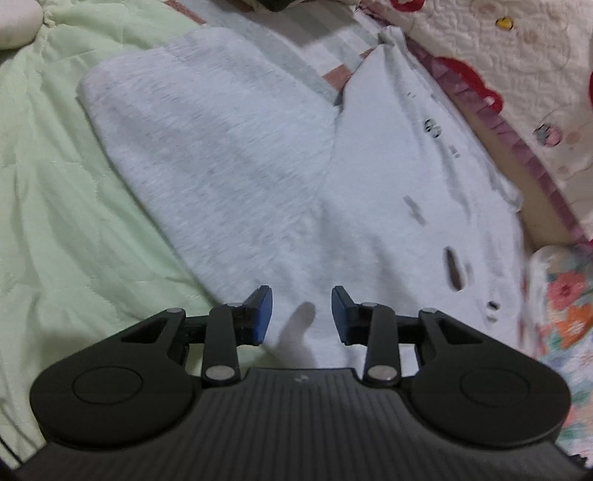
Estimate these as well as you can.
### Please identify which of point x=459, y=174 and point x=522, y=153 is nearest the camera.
point x=459, y=174

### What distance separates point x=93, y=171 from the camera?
0.131m

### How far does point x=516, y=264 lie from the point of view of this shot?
0.494m

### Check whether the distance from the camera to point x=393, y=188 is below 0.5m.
yes

